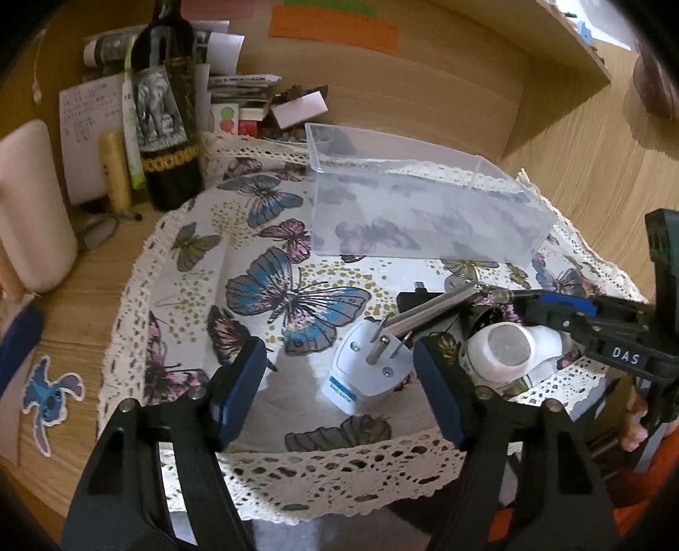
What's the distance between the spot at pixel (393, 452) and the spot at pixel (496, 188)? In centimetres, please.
33.4
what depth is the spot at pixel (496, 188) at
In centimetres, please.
29.3
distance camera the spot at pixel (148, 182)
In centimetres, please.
21.3
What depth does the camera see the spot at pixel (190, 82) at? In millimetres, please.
171
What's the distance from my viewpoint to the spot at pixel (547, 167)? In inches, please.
14.3
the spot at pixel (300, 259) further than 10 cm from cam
yes
